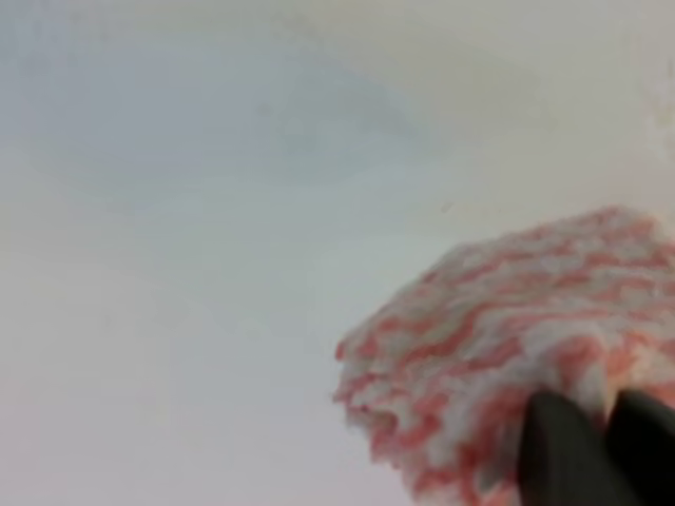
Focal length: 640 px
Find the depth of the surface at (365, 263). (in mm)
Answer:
About 315 mm from the camera.
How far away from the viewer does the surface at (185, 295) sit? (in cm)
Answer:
Its depth is about 31.4 cm.
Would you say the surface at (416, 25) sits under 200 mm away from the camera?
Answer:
No
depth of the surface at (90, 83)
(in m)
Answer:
Around 0.331 m.
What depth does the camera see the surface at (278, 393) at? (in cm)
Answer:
That's 30.6 cm.
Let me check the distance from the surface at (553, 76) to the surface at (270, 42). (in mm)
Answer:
Best guess: 147 mm.
